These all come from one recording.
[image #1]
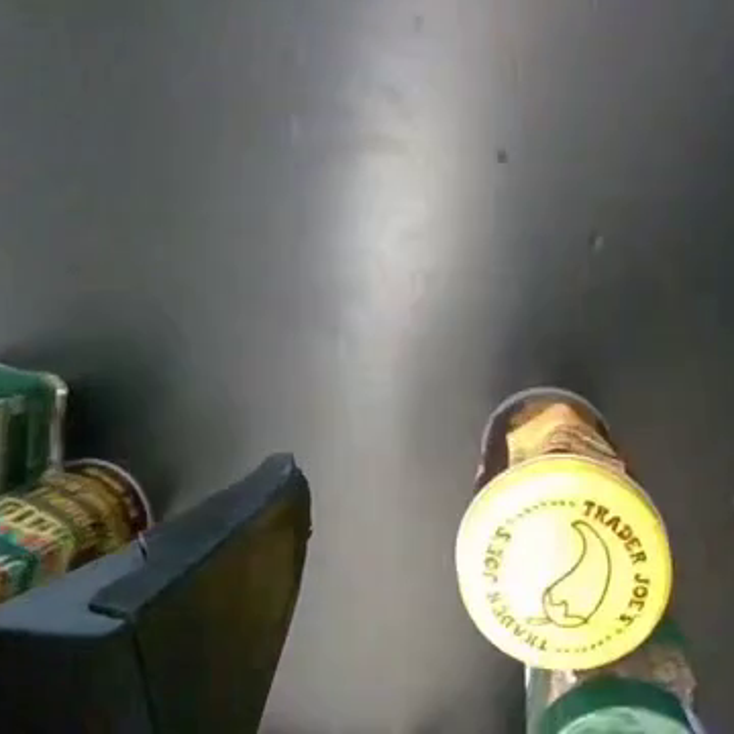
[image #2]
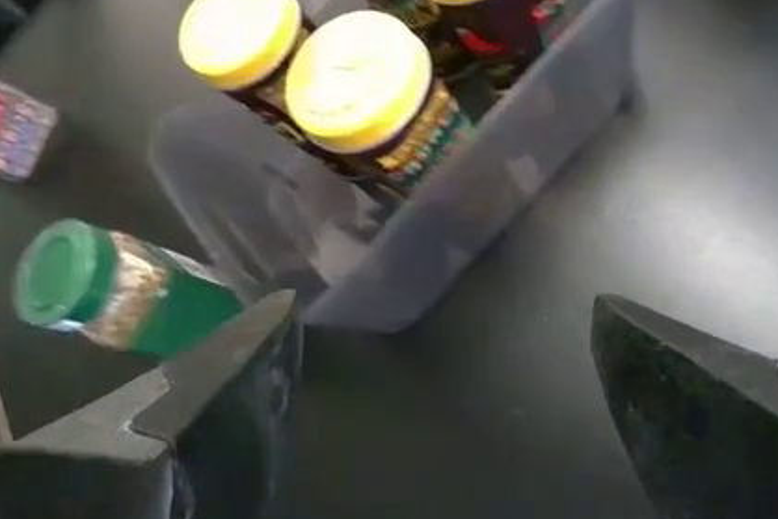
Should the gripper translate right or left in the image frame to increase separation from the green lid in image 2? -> right
